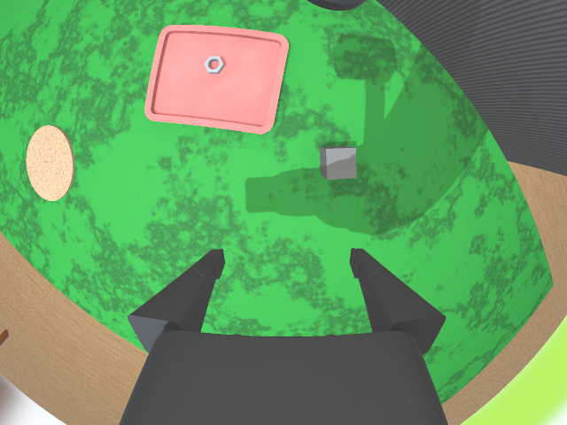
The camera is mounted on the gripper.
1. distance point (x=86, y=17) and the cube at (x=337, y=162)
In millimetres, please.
I'd say 337 mm.
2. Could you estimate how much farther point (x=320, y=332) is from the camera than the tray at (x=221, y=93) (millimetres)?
98 mm more distance.
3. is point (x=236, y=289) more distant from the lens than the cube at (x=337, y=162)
Yes
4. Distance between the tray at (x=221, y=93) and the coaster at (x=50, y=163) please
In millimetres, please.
I get 230 mm.
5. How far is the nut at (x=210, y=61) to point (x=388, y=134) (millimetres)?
It's about 193 mm.
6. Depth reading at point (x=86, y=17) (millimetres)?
Point (x=86, y=17) sits about 179 mm away.
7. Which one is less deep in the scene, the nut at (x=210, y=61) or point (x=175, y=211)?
Going with the nut at (x=210, y=61).
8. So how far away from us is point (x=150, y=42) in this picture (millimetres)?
Somewhere near 203 mm.
